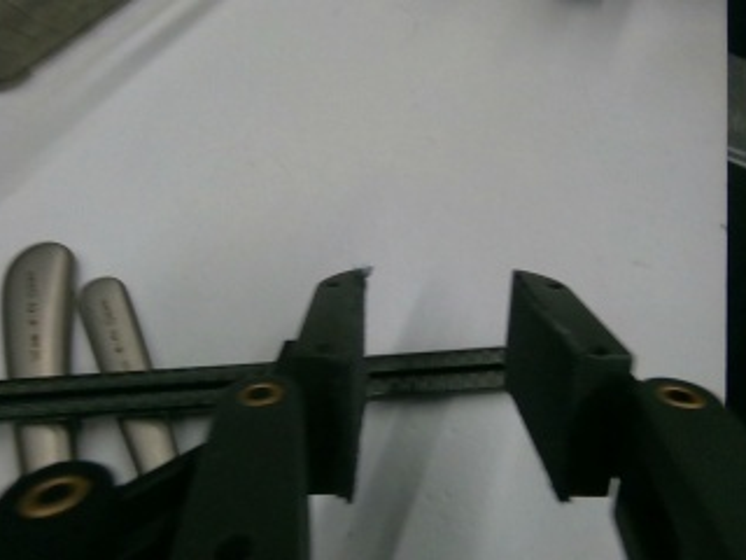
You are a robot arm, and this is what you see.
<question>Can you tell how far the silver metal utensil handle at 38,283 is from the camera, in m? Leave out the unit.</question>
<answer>0.143</answer>
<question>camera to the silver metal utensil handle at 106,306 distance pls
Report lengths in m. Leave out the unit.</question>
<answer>0.144</answer>
